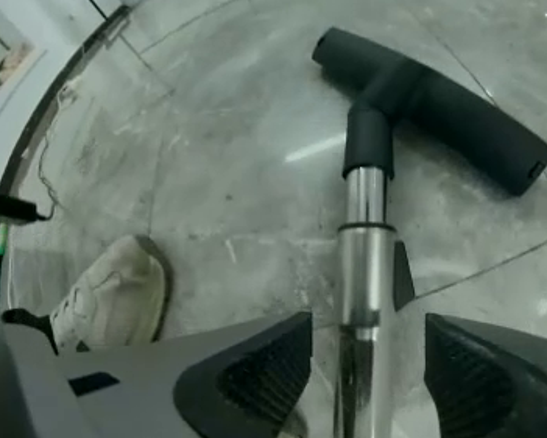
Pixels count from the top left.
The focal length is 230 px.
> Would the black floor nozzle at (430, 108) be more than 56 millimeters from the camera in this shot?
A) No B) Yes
B
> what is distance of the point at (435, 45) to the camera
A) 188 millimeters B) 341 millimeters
A
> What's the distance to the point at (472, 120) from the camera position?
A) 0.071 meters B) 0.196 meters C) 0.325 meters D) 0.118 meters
D
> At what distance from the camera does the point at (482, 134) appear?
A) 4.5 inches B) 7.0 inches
A
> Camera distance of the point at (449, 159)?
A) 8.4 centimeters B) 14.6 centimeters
B
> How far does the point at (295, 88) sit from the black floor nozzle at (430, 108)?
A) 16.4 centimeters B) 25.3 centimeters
A
